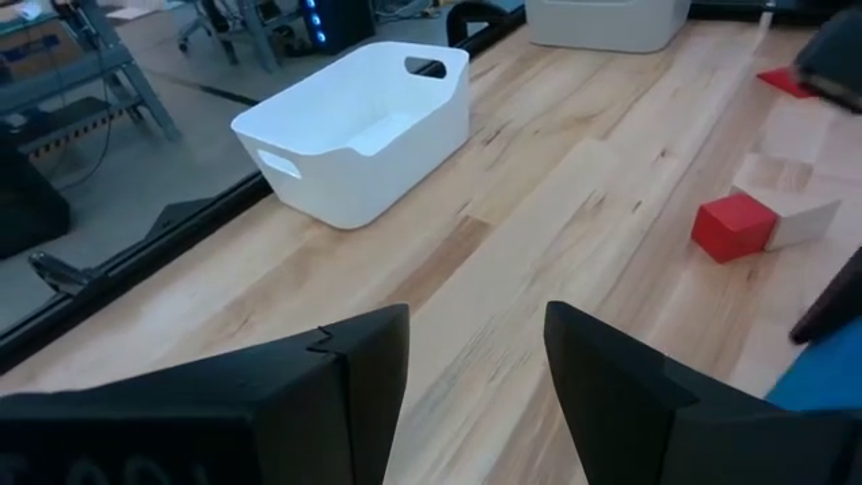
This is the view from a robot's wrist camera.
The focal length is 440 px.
Q1. On which side, left or right, of the fingers is the white bin at (342,167)?
A1. Left, that's it.

Q2. On which side, left or right, of the fingers is the red cube at (734,222)?
A2. Right, that's it.

Q3. On which side, left or right, of the fingers is the pale wood block at (806,210)?
A3. Right, that's it.

Q4. How far should the end effector advance along its axis to be level with the pale wood block at (806,210)?
A4. Around 16.2 cm forward.

Q5. Still short of the red cube at (734,222) after the jaws advance 11 cm straight ahead?
A5. yes

Q6. Along the gripper's axis, how far is the white bin at (342,167) ahead of the jaws?
A6. 23.6 cm or so.

